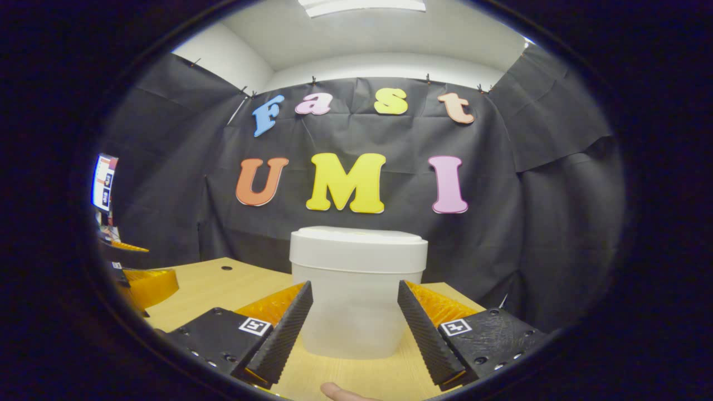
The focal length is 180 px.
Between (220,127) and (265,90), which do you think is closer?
(220,127)

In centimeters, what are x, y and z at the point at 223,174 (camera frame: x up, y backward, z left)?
(22.2, -82.5, 81.9)

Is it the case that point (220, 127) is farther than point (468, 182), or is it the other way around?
point (220, 127)

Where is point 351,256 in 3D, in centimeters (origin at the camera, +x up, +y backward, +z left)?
(-7.2, -21.6, 0.9)

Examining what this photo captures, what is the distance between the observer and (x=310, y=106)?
89.1 centimetres

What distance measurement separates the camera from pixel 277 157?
0.85 m

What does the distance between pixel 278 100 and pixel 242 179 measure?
674 mm

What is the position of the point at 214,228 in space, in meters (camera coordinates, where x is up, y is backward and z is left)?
(-0.147, -0.782, 0.853)

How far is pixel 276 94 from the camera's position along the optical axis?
939 millimetres

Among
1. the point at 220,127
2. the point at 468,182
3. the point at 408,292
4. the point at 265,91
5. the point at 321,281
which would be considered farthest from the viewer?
the point at 265,91

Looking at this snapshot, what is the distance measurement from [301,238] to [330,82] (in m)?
1.24

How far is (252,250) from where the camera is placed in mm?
759

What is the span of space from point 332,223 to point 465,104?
3.586 feet

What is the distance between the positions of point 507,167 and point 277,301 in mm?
1046

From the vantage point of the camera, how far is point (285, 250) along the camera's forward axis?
2.469 ft

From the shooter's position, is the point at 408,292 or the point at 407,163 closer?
the point at 408,292

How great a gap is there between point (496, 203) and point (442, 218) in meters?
0.32

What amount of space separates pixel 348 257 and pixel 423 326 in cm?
15.1

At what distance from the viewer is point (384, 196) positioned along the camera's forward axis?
0.77m

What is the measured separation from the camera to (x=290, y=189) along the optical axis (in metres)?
0.81

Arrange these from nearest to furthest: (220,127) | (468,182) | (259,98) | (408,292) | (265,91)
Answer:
1. (408,292)
2. (468,182)
3. (220,127)
4. (259,98)
5. (265,91)

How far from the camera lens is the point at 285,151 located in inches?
33.58

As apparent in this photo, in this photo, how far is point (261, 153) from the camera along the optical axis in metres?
0.86
